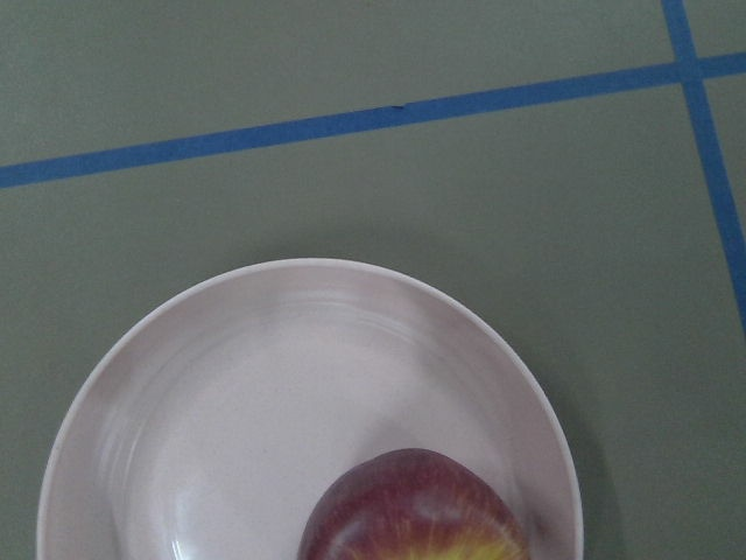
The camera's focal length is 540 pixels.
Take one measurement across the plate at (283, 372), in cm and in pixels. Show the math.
Actual size: about 18.1 cm
Opposite edges: (70, 409), (550, 409)
Size in pixels = 550 - 70 = 480 px
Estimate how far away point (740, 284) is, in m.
0.23
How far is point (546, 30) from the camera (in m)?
0.25
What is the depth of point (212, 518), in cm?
22.2
